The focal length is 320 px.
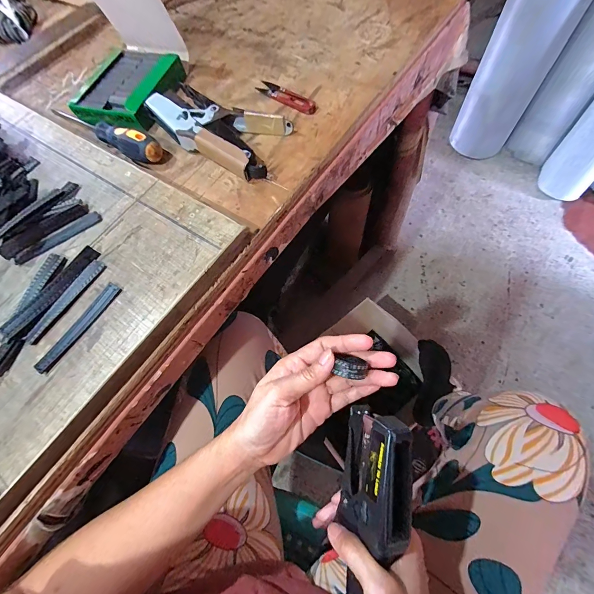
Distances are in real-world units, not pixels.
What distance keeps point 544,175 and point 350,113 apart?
127.0 cm

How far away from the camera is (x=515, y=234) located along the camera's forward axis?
1200 millimetres

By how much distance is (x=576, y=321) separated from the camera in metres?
1.040

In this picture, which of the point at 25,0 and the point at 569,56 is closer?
the point at 25,0

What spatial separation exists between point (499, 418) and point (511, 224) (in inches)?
44.77

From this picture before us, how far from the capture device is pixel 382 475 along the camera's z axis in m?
0.235

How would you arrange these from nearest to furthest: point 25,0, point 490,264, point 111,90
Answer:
point 111,90, point 25,0, point 490,264

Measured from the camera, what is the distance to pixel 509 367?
1.006 meters

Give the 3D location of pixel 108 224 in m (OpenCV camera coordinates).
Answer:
(-0.200, -0.077, 0.334)

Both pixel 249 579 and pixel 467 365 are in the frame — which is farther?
pixel 467 365

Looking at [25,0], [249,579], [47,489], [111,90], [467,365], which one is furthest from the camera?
[467,365]

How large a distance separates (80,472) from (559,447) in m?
0.451

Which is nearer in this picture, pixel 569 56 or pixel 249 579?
pixel 249 579

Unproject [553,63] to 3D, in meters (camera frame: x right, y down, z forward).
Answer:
(0.867, -0.788, 1.065)

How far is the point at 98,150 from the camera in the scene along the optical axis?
1.263 feet

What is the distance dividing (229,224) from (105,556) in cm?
29.6

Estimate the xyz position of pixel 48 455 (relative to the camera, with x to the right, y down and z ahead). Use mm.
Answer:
(-195, 124, 247)

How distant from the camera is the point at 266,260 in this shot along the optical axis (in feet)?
1.207

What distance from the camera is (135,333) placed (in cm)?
27.6

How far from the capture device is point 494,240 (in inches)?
47.05

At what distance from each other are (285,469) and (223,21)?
1066 millimetres

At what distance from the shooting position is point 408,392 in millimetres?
936

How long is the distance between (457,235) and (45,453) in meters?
1.314
